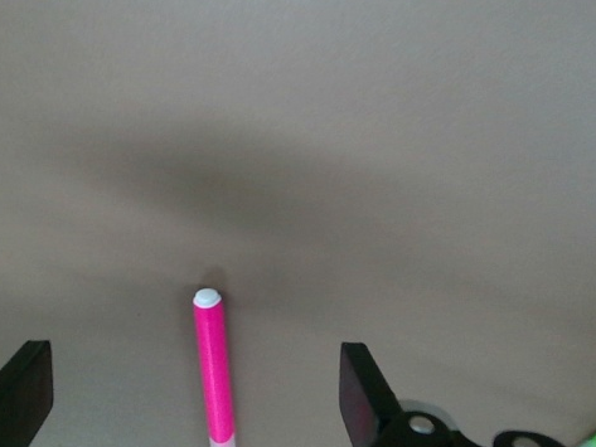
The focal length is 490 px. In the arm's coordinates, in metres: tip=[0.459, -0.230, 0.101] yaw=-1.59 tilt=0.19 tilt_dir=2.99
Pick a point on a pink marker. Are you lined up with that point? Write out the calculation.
Pink marker: pixel (208, 309)
Going straight down, the gripper lands at: (214, 228)
Error right in the picture ≈ -0.003 m
Error up in the picture ≈ -0.042 m
Picture right, in the arm's axes = (cos(yaw), sin(yaw)) = (cos(-1.59), sin(-1.59)) = (-0.019, -1.000)
Picture up, in the arm's axes = (-sin(yaw), cos(yaw)) = (1.000, -0.019)
Move = error right * picture right + error up * picture up = -0.003 * (-0.019, -1.000) + (-0.042) * (1.000, -0.019) = (-0.042, 0.004) m
Target = tip + move = (0.459, -0.230) + (-0.042, 0.004) = (0.417, -0.226) m
Distance to move = sqrt((-0.042)^2 + 0.004^2) = 0.042 m
Lined up (within 0.02 m)? 0.042 >= 0.02, so no
